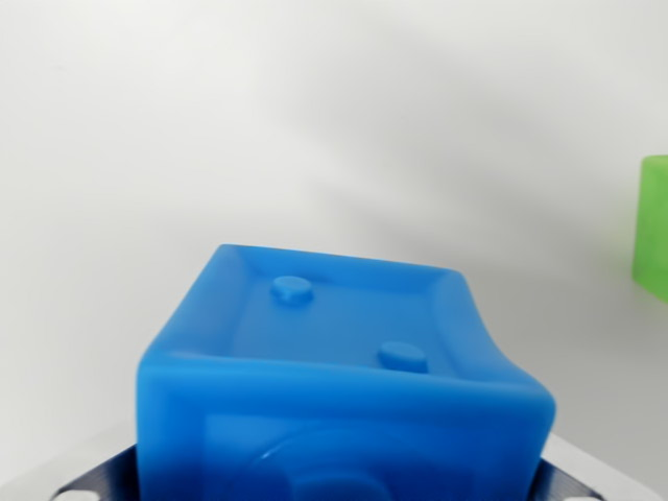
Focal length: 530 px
Looking at this photo, what's the depth of the point at 357,238? [cm] Return JSON. Answer: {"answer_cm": 22.6}
Tell me the distance between the point at 505,316 and the point at 357,238. [cm] Return JSON. Answer: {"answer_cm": 7.6}
depth from camera for the point at 292,239
[cm] Return JSON. Answer: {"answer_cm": 22.6}
distance camera the point at 69,197
[cm] Return JSON. Answer: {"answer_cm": 22.0}
